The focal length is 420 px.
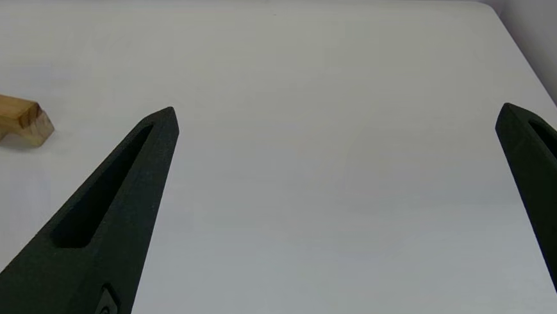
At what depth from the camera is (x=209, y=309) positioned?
312 millimetres

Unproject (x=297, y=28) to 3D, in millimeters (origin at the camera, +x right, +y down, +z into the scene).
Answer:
(30, -195, 620)

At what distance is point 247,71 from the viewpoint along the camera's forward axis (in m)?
0.539

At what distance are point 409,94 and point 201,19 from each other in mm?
352

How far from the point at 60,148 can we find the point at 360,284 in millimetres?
334

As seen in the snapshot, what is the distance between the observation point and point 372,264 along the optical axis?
13.06 inches

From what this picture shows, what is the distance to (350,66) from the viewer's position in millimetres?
542

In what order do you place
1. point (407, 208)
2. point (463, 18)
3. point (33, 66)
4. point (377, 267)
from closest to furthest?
point (377, 267) < point (407, 208) < point (33, 66) < point (463, 18)

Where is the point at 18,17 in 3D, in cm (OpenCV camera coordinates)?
(-42.1, -22.7, 67.6)

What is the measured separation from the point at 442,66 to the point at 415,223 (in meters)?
0.271

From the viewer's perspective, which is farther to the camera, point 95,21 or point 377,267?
point 95,21

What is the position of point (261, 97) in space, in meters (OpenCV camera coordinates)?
(-0.020, -0.071, 0.496)

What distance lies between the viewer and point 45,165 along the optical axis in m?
0.426

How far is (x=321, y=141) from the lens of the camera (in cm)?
43.8

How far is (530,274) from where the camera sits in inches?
12.56

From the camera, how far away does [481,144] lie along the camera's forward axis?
426 millimetres

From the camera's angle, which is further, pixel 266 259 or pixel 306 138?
pixel 306 138

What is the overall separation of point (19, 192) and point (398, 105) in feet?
1.321

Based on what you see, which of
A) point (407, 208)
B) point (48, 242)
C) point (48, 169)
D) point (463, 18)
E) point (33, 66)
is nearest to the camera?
point (48, 242)

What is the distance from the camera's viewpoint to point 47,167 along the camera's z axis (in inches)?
16.70

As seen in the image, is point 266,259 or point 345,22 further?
point 345,22

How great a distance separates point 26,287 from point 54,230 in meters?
0.013

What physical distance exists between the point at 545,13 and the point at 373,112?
0.289m
